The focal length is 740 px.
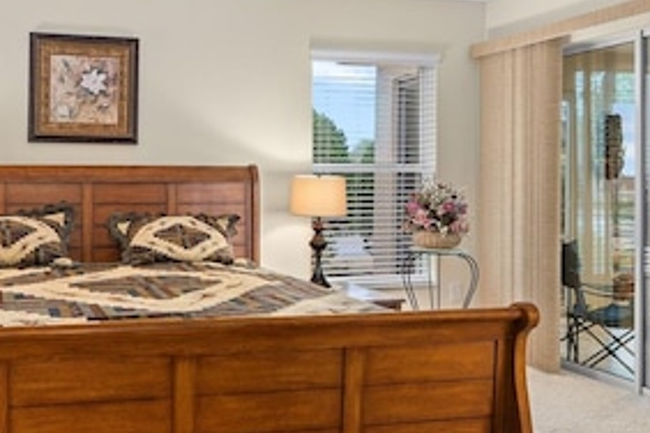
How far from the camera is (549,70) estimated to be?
5.03 m

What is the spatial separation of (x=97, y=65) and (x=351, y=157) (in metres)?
1.87

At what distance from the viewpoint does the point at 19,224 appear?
12.2 feet

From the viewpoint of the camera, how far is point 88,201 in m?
4.29

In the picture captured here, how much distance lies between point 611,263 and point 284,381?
319 centimetres

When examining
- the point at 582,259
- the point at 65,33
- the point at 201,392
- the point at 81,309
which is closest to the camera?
the point at 201,392

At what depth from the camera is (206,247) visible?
4063 mm

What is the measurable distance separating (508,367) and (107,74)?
9.86 ft

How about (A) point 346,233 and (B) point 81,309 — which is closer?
(B) point 81,309

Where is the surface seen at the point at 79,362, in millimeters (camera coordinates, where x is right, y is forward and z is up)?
(-687, 1997, -413)

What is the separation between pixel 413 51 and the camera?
5.38 m

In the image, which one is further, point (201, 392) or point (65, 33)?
point (65, 33)

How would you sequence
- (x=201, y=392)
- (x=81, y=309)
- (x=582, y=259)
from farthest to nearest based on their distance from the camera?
(x=582, y=259) > (x=81, y=309) > (x=201, y=392)

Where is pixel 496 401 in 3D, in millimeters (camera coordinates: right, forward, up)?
(522, 2546, -590)

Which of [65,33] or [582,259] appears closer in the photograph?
[65,33]

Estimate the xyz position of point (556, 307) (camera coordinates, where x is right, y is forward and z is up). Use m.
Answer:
(1.41, 5.13, -0.57)

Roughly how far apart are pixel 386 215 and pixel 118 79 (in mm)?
2100

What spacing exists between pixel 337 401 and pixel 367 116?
3.30 meters

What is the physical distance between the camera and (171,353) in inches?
83.0

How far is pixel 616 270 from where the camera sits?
192 inches

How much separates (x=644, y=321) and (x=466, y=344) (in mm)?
2584

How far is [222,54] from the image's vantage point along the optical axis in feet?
15.6

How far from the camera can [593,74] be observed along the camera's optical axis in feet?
16.5
